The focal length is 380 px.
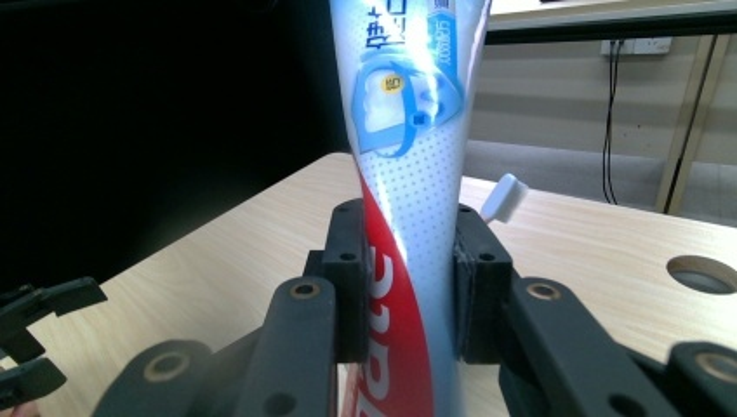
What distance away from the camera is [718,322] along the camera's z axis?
28.4 cm

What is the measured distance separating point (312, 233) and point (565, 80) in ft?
3.869

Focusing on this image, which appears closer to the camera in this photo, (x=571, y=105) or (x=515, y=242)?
(x=515, y=242)

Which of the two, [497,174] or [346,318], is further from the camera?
[497,174]

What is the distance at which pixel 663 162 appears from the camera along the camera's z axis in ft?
4.082

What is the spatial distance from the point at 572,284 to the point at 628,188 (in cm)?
126.2

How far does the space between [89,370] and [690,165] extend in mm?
1573

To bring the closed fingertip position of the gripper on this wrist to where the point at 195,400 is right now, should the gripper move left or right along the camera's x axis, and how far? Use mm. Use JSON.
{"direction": "left", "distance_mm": 32}

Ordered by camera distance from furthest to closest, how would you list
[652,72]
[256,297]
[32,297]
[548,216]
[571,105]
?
[571,105] → [652,72] → [548,216] → [256,297] → [32,297]

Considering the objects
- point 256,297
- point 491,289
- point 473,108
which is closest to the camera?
point 491,289

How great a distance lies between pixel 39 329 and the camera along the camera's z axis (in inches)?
16.67

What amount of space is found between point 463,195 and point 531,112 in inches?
42.37

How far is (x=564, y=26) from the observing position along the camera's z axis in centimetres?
89.5

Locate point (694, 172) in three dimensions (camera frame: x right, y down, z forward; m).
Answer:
(1.086, -0.117, 1.246)

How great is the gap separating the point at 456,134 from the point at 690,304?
1.108 feet

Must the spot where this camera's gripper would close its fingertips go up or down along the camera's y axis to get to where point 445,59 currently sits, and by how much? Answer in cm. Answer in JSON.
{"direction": "up", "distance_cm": 3.8}

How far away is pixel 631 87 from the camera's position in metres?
1.177

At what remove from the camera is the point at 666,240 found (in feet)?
1.197

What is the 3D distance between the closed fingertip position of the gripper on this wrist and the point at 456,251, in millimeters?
30

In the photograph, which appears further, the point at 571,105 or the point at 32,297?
the point at 571,105

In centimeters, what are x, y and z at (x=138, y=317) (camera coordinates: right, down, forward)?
(-24.9, 11.9, 40.7)

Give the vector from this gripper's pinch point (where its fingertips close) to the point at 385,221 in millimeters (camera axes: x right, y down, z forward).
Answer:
(-5, -4, -29)

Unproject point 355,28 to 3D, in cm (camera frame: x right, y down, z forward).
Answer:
(-0.3, -4.0, 8.4)

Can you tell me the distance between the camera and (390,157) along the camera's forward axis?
82mm

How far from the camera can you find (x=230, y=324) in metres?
0.372

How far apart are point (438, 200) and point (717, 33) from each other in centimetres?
100.3

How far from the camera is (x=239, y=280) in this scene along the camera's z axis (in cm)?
42.9
